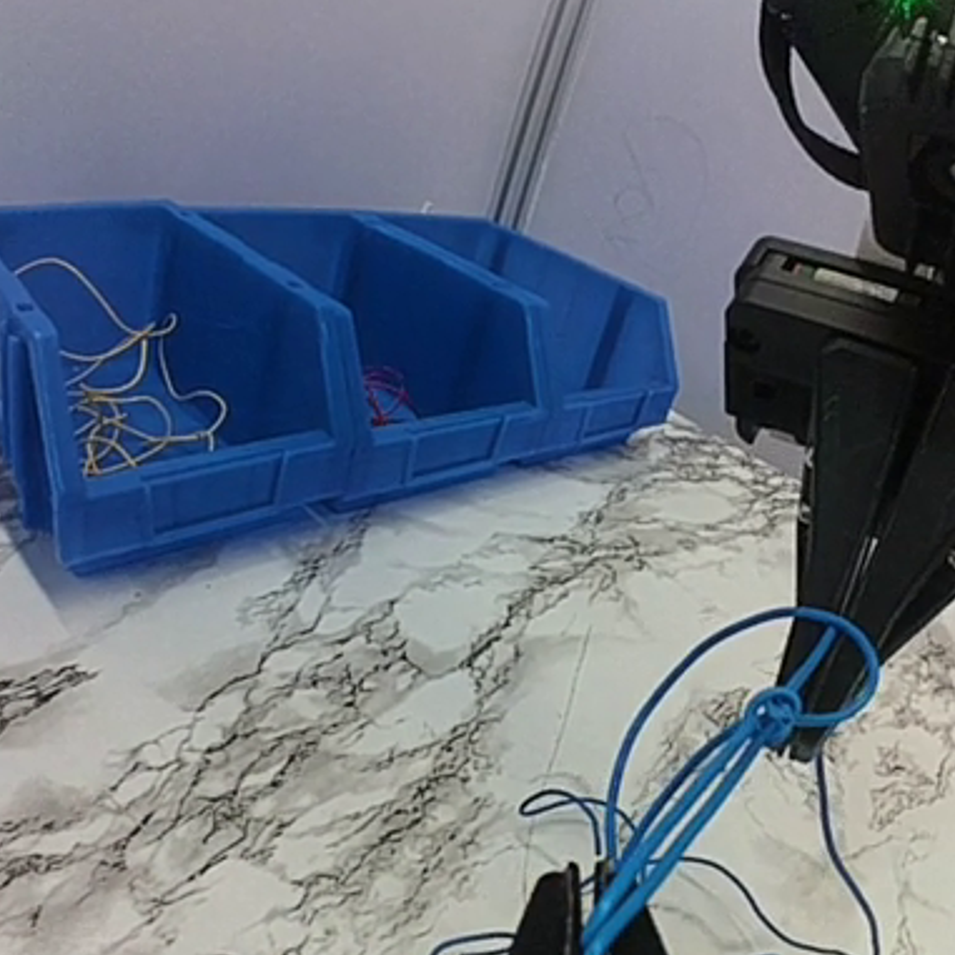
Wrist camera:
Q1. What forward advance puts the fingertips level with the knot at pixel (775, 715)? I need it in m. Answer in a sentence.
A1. The approach-axis offset between the TCP and the knot at pixel (775, 715) is 0.047m.

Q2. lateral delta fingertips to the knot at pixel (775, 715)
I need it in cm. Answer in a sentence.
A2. The arm's lateral step to align the jaws with the knot at pixel (775, 715) is 3.3cm right.

